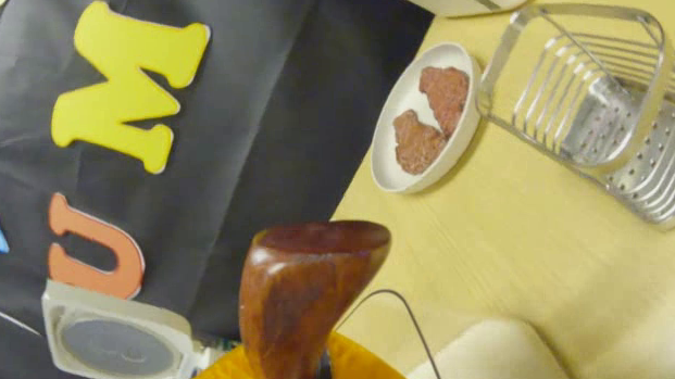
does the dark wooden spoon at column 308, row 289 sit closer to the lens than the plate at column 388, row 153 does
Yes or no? yes
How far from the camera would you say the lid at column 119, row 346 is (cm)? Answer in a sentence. From the viewpoint of this photo, the lid at column 119, row 346 is 39.8 centimetres away.
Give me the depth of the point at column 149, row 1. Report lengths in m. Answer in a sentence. Measured from the camera, the point at column 149, row 1 is 0.532 metres away.
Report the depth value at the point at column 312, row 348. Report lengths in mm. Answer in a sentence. The camera sees the point at column 312, row 348 at a depth of 83 millimetres.
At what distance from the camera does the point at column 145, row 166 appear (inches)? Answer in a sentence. Measured from the camera, the point at column 145, row 166 is 26.5 inches away.
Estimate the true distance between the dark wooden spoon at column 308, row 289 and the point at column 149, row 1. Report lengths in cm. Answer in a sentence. Going straight from the dark wooden spoon at column 308, row 289 to the point at column 149, row 1 covers 74.0 centimetres.
